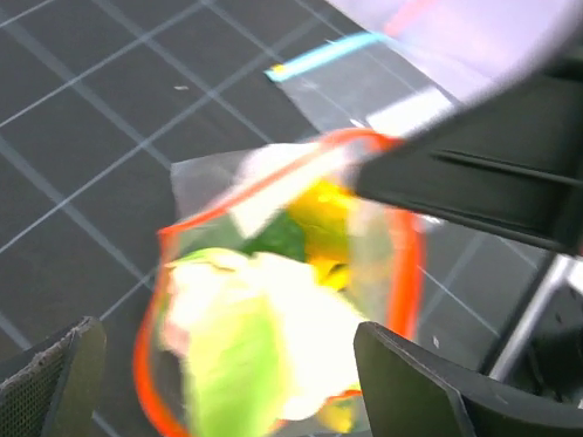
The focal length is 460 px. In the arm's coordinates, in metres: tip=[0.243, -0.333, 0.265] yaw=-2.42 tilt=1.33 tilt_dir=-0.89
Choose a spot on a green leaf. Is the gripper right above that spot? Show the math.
Green leaf: pixel (234, 374)
Going straight down, the gripper lands at: (183, 431)
Gap right in the image ≈ 0.013 m
Gap up in the image ≈ 0.004 m
Image right, in the arm's axes = (cos(yaw), sin(yaw)) = (cos(-2.42), sin(-2.42)) = (-0.751, -0.661)
Image up, in the arm's axes = (-sin(yaw), cos(yaw)) = (0.661, -0.751)
Move = gap right · image right + gap up · image up = 0.013 · (-0.751, -0.661) + 0.004 · (0.661, -0.751) = (-0.007, -0.012) m
Target = tip + move = (0.243, -0.333) + (-0.007, -0.012) = (0.236, -0.345) m
Distance to move = √((-0.007)² + (-0.012)²) = 0.014 m
Lined up (within 0.02 m)? 0.014 < 0.02, so yes
